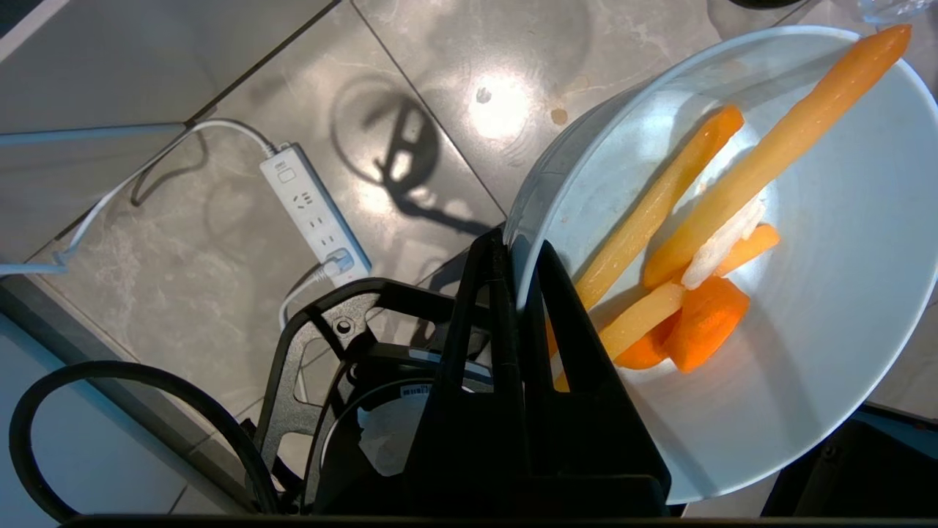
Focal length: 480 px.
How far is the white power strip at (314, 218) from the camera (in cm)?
65.5
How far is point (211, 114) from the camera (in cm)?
63.6
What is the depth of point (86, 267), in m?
0.686
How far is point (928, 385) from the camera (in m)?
0.923
